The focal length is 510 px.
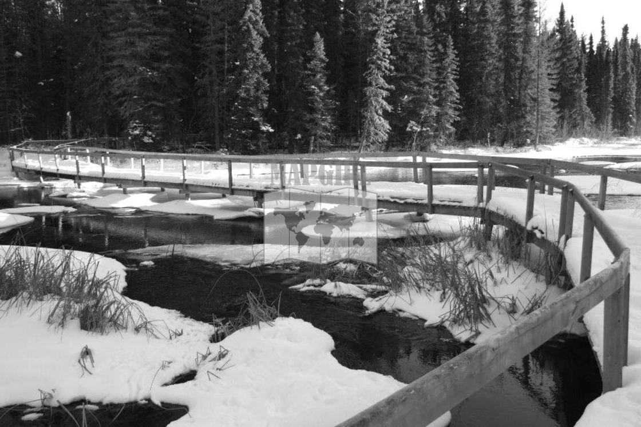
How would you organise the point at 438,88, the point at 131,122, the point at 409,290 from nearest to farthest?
the point at 409,290 → the point at 131,122 → the point at 438,88

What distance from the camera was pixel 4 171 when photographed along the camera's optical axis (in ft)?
94.3

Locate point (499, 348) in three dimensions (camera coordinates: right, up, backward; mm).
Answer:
(667, -502, -1901)

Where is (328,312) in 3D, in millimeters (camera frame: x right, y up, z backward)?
(108, -1291, -6629)

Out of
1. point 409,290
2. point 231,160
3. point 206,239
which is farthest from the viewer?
point 231,160

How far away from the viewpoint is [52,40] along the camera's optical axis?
46031mm

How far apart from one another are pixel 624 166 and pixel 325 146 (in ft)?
63.9

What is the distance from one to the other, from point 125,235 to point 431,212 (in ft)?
23.4

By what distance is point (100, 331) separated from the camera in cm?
553

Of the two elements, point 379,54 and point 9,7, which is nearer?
point 379,54

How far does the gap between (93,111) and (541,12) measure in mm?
38672

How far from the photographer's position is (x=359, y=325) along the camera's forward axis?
623 cm

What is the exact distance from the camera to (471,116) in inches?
1906

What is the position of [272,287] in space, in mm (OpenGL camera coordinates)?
(-714, -1111, -7633)

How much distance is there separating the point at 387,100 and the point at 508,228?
3513 cm

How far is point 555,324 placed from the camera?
2.23 m

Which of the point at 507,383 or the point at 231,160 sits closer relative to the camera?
the point at 507,383

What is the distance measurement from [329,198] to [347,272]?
4986 mm

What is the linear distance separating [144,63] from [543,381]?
32.5 m

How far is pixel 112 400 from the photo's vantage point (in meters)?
4.42

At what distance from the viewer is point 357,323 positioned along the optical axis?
6281mm

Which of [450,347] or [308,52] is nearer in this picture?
[450,347]

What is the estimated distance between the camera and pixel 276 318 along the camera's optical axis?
6039 millimetres
